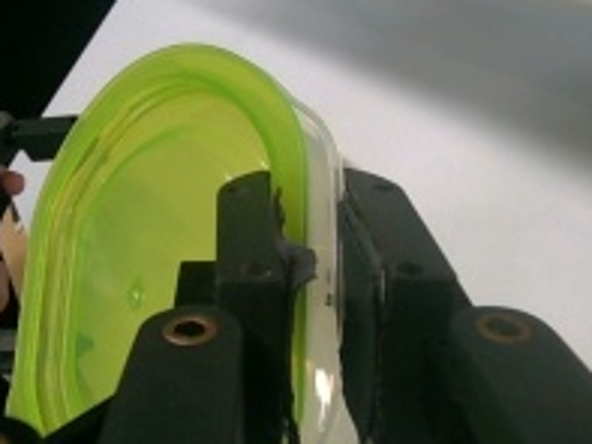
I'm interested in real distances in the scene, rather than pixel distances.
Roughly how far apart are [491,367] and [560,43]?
0.178 metres

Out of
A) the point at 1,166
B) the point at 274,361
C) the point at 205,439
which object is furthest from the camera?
the point at 1,166

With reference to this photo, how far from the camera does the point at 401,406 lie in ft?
0.267

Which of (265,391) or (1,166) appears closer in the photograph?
(265,391)

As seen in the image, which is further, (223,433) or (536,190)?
(536,190)

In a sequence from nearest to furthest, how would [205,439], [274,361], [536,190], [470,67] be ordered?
[205,439] → [274,361] → [536,190] → [470,67]

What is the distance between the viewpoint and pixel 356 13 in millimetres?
286

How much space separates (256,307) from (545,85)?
169 mm

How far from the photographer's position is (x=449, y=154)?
9.02 inches

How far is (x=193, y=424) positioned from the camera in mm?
59

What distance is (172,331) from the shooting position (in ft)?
0.241

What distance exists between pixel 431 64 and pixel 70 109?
0.296 metres

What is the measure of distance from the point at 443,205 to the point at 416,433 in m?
0.148

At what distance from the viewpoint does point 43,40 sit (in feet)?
3.440

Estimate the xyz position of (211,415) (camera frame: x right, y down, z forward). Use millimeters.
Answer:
(-8, 18, 60)

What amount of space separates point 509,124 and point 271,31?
0.148 meters

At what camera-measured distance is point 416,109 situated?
0.245m

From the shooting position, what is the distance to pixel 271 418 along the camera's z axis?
0.266 ft

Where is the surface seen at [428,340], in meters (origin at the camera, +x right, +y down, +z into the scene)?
(0.015, 0.014, 0.079)

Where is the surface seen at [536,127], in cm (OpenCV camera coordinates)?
(7.6, -3.0, 21.1)

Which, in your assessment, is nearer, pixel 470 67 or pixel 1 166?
pixel 470 67

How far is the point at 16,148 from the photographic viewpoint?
295mm
